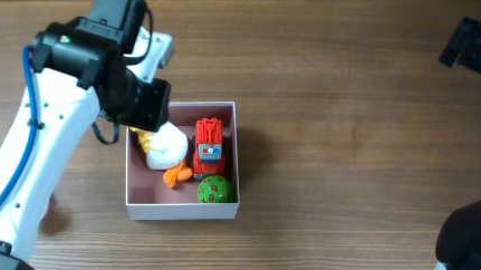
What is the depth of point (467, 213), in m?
0.525
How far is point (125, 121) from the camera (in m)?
0.670
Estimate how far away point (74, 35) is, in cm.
50.0
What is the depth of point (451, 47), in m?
0.713
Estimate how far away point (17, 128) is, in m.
0.468
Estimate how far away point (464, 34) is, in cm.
70.9
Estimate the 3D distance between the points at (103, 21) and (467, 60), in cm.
49.3
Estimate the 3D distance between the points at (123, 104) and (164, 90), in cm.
6.5
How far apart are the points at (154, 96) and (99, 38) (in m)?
0.166
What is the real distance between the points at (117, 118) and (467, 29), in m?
0.501
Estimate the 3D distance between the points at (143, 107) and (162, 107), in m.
0.025
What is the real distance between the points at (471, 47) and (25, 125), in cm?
59.8
